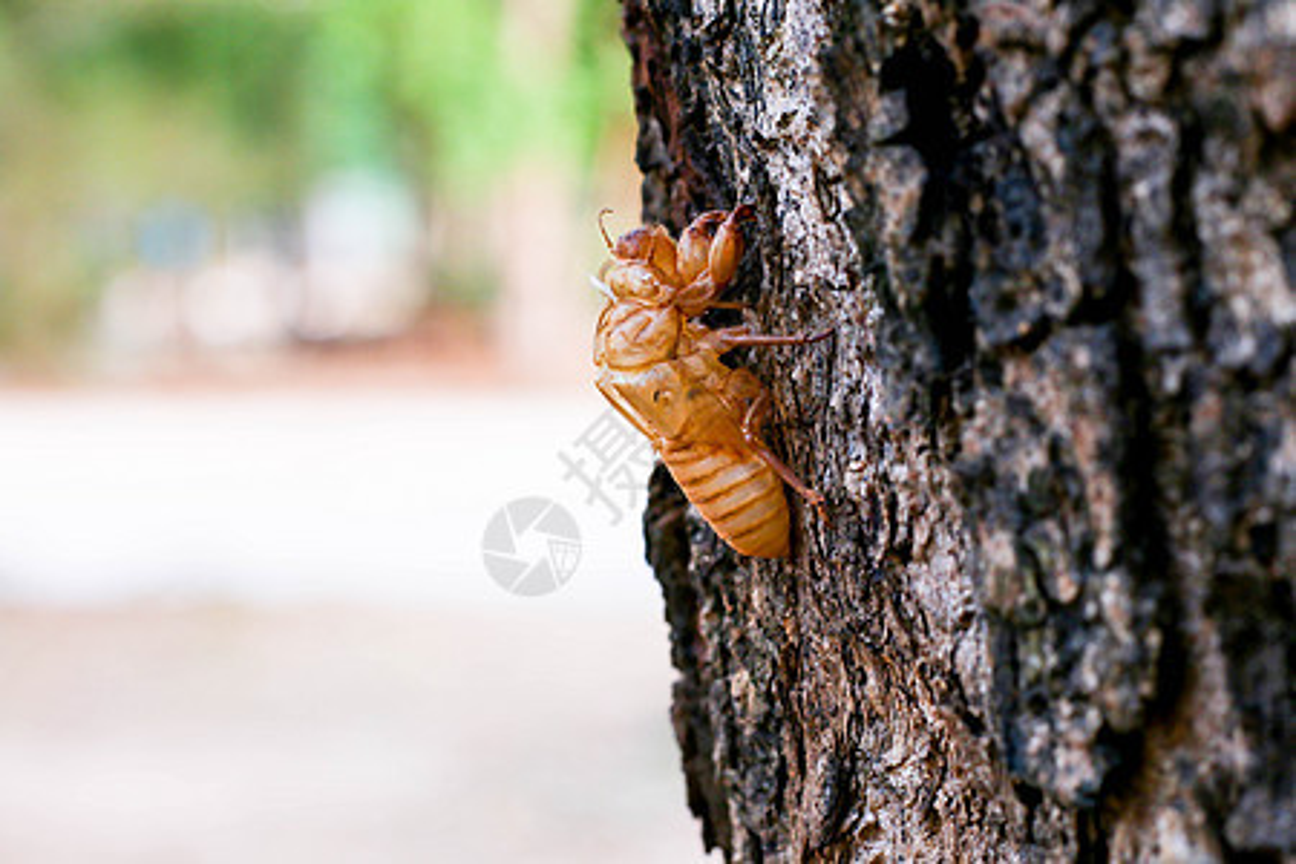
How do pixel (x=779, y=404) and pixel (x=1170, y=151) compare, which is closer to the camera?
Between pixel (x=779, y=404) and pixel (x=1170, y=151), the lens is nearest to pixel (x=1170, y=151).
How do pixel (x=1006, y=398) and the cicada shell located at (x=695, y=378) compare, which is closer to the camera?
Between pixel (x=1006, y=398) and the cicada shell located at (x=695, y=378), the lens is nearest to pixel (x=1006, y=398).
How far is pixel (x=917, y=678) from me, looking through this camera (cm)?
The distance from the camera to pixel (x=917, y=678) comes out to 16.0 cm.
Based on this photo, what's the distance between pixel (x=1006, y=398) and the cicada shell located at (x=695, y=378) (cm)?
A straight line from pixel (x=1006, y=398) to the cicada shell located at (x=695, y=378) would be 4.8 cm long.
